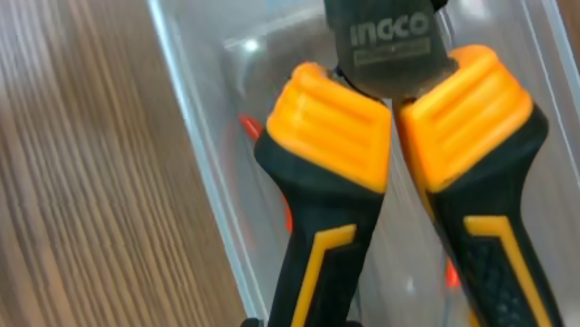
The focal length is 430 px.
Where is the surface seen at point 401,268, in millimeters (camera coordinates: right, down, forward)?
(80, 75, 297)

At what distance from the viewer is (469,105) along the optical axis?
2.72 inches

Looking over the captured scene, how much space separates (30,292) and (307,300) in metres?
0.32

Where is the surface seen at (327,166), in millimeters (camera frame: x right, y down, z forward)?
(6, 1, 69)

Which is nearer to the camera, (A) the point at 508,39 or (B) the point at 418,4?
(B) the point at 418,4

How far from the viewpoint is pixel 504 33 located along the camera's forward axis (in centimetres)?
29.8

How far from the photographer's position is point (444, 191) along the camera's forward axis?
6.9 cm

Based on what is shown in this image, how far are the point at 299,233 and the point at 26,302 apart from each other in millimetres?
323

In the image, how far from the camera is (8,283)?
1.027ft

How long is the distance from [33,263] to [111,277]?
59mm

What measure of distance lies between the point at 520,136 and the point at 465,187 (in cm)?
1.2

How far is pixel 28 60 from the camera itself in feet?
1.04

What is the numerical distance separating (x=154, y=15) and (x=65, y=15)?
0.213ft

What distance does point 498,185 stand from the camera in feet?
0.22

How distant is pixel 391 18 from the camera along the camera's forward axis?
73 millimetres

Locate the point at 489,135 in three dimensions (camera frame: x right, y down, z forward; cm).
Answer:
(3.3, -0.5, 6.8)

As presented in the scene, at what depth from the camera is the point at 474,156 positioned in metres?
0.07

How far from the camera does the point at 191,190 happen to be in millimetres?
307

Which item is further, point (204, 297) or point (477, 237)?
point (204, 297)

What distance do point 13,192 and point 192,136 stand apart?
0.456 feet

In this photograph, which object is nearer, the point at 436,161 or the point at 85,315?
the point at 436,161
